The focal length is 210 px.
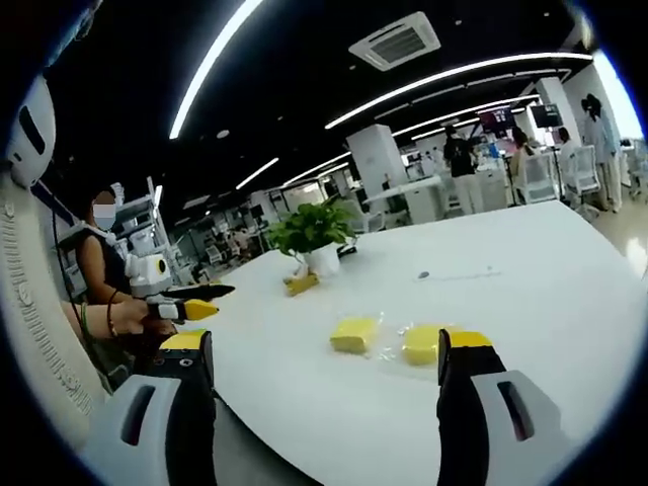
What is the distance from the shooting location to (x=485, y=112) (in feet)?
6.765

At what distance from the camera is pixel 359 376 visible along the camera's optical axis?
1.120 ft

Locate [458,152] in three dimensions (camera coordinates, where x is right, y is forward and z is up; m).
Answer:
(1.703, 2.199, 1.112)

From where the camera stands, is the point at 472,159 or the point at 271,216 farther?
the point at 271,216

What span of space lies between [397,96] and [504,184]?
3.173 m

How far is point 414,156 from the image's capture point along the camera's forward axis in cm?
552.3

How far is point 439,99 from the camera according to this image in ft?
13.848

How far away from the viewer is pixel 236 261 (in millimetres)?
5574

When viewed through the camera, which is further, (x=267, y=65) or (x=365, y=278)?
(x=267, y=65)

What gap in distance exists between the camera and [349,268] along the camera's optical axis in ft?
2.975

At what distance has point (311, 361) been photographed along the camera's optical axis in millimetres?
427

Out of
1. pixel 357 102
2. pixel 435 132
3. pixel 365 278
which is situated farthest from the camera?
pixel 435 132

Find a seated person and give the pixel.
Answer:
(101,273)

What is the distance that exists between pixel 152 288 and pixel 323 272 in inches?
28.27

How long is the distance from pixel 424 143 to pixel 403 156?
79.3 cm

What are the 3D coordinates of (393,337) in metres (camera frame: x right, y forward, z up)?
(0.147, 0.413, -0.215)

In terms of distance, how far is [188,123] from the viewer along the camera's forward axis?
87.01 inches

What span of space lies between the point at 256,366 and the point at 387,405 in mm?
348

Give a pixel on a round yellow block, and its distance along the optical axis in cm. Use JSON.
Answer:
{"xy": [422, 344], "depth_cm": 31.4}

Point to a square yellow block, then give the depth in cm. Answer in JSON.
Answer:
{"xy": [354, 333], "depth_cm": 42.1}
